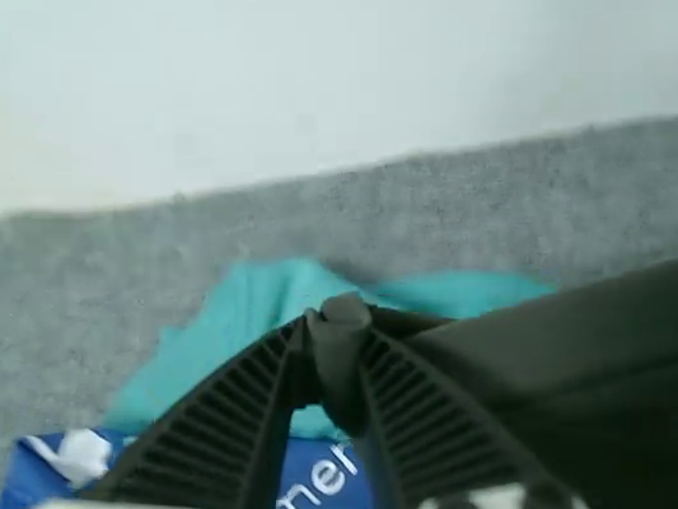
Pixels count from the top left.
[INFO] deeper of the teal shirt at pixel x=270, y=313 and pixel x=115, y=236: pixel x=115, y=236
[INFO] camera depth of the blue shirt at pixel x=321, y=490 (inches): 9
[INFO] pixel x=489, y=242 camera depth (inches): 13
[INFO] pixel x=272, y=182 vs pixel x=304, y=290 nearer: pixel x=304, y=290
